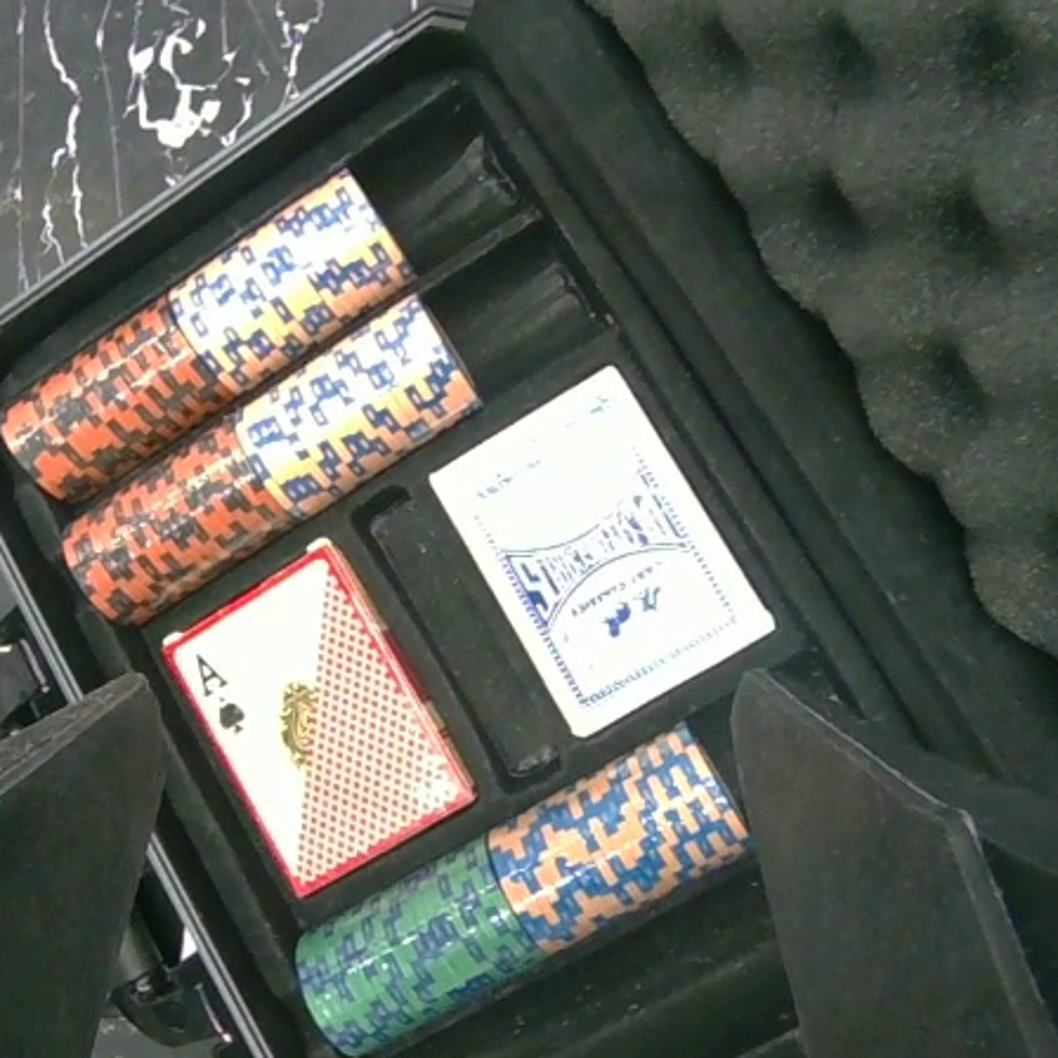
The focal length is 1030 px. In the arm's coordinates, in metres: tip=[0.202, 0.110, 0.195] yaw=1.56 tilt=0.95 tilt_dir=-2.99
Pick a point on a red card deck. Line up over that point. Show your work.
Red card deck: at (324, 728)
Spot straight below the gripper: (571, 655)
Error right in the picture ≈ -0.076 m
Error up in the picture ≈ -0.023 m
Picture right, in the arm's axes = (cos(yaw), sin(yaw)) = (cos(1.56), sin(1.56)) = (0.011, 1.000)
Picture up, in the arm's axes = (-sin(yaw), cos(yaw)) = (-1.000, 0.011)
Move = error right × picture right + error up × picture up = -0.076 × (0.011, 1.000) + (-0.023) × (-1.000, 0.011) = (0.022, -0.076) m
Target = tip + move = (0.202, 0.110) + (0.022, -0.076) = (0.224, 0.034) m
Length of the move = √(0.022² + (-0.076)²) = 0.079 m
Lined up already (within 0.02 m)? 0.079 ≥ 0.02, so no
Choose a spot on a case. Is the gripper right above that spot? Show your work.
Case: at (610, 277)
Spot straight below the gripper: (571, 655)
Error right in the picture ≈ 0.015 m
Error up in the picture ≈ 0.106 m
Picture right, in the arm's axes = (cos(yaw), sin(yaw)) = (cos(1.56), sin(1.56)) = (0.011, 1.000)
Picture up, in the arm's axes = (-sin(yaw), cos(yaw)) = (-1.000, 0.011)
Move = error right × picture right + error up × picture up = 0.015 × (0.011, 1.000) + 0.106 × (-1.000, 0.011) = (-0.106, 0.016) m
Target = tip + move = (0.202, 0.110) + (-0.106, 0.016) = (0.096, 0.126) m
Length of the move = √((-0.106)² + 0.016²) = 0.107 m
Lined up (within 0.02 m)? 0.107 ≥ 0.02, so no
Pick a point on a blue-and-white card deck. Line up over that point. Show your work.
Blue-and-white card deck: at (603, 556)
Spot straight below the gripper: (571, 655)
Error right in the picture ≈ 0.010 m
Error up in the picture ≈ 0.028 m
Picture right, in the arm's axes = (cos(yaw), sin(yaw)) = (cos(1.56), sin(1.56)) = (0.011, 1.000)
Picture up, in the arm's axes = (-sin(yaw), cos(yaw)) = (-1.000, 0.011)
Move = error right × picture right + error up × picture up = 0.010 × (0.011, 1.000) + 0.028 × (-1.000, 0.011) = (-0.028, 0.010) m
Target = tip + move = (0.202, 0.110) + (-0.028, 0.010) = (0.174, 0.120) m
Length of the move = √((-0.028)² + 0.010²) = 0.030 m
Lined up already (within 0.02 m)? 0.030 ≥ 0.02, so no
